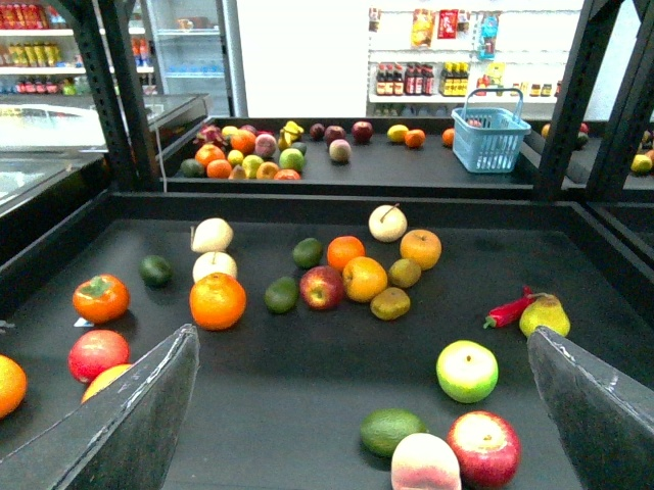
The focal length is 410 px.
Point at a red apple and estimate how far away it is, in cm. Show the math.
Pixel: (322, 288)
Edges: (315, 267), (327, 309)
Size in pixels = √((327 − 315)² + (309 − 267)²) = 44 px
Real size ≈ 7.9 cm
Distance = focal length × real size / size in pixels = 410 × 7.9 / 44 = 73.6 cm
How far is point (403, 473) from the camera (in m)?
0.436
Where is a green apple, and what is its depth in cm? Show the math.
Pixel: (466, 371)
Edges: (452, 399), (480, 344)
Size in pixels = √((480 − 452)² + (399 − 344)²) = 62 px
Real size ≈ 8.7 cm
Distance = focal length × real size / size in pixels = 410 × 8.7 / 62 = 57.5 cm
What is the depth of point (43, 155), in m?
1.063
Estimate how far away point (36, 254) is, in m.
0.813
